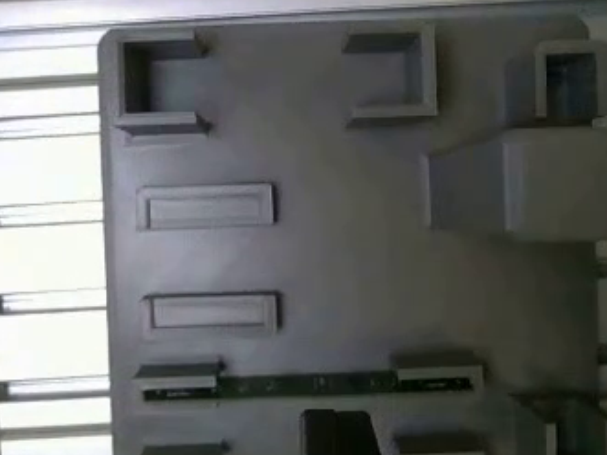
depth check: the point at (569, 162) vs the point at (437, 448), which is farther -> point at (437, 448)
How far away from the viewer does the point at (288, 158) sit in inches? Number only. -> 12.4
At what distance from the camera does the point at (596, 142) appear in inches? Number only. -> 7.1
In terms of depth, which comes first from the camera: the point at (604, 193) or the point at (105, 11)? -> point at (604, 193)
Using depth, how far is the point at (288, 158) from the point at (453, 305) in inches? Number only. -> 3.8
